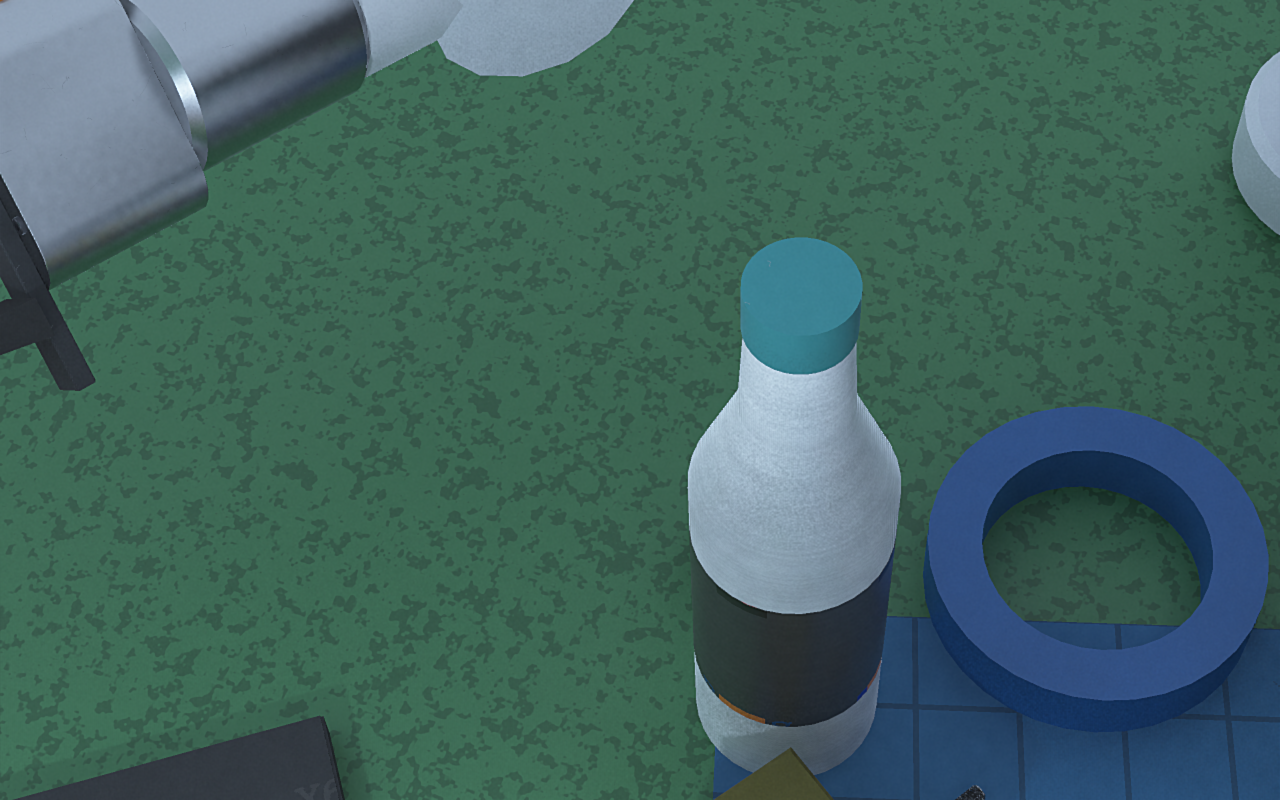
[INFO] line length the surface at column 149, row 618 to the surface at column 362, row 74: 22.7 cm
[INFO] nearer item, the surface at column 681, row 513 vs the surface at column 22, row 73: the surface at column 22, row 73
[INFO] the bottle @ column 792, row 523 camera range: 60.0 cm
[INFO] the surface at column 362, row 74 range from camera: 64.8 cm
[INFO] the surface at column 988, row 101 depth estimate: 88.1 cm
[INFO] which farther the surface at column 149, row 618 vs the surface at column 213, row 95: the surface at column 149, row 618
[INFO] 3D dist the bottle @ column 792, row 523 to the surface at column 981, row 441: 18.4 cm
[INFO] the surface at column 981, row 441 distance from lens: 76.6 cm
